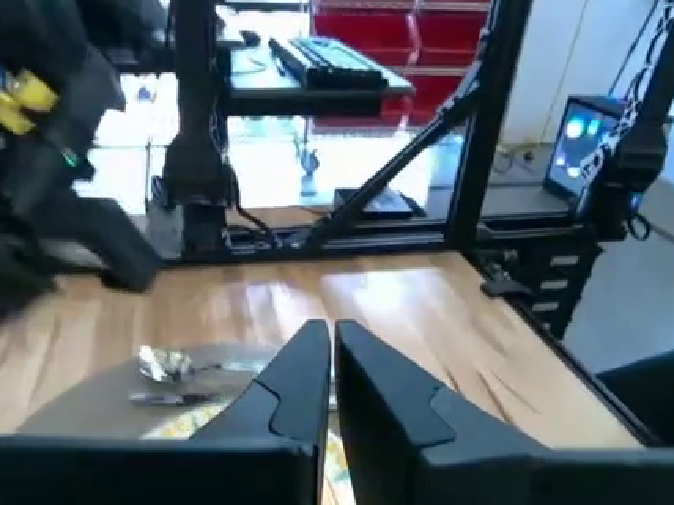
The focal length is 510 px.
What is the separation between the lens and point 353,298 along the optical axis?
2.179 ft

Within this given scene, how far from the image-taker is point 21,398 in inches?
17.71

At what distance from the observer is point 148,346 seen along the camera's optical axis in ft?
1.769

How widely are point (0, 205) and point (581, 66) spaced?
4052 mm

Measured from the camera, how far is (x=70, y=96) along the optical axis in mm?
270

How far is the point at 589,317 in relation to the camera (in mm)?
2130

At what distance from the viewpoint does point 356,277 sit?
713mm

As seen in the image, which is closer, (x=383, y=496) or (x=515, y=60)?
(x=383, y=496)

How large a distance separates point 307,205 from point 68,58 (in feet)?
2.076

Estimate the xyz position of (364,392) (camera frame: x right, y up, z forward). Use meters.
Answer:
(0.004, -0.020, 0.074)

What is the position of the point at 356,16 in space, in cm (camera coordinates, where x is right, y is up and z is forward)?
(12.5, 160.8, 349.9)

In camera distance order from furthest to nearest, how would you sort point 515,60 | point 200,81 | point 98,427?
point 515,60 > point 200,81 > point 98,427

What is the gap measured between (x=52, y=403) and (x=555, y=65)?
3.881 m

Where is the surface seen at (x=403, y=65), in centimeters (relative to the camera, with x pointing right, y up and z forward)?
(46.5, 133.4, 370.0)

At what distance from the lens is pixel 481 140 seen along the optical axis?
73.5 centimetres

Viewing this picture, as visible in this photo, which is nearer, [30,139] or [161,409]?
[30,139]

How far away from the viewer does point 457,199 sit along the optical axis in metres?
0.777

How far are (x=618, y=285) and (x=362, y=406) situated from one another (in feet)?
8.534

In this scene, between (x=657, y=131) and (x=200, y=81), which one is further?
(x=657, y=131)

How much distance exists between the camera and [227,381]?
19.67 inches

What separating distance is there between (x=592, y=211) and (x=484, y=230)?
0.607 ft

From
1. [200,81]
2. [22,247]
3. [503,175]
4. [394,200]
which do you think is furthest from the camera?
[503,175]

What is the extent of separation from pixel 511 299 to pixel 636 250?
2364 millimetres
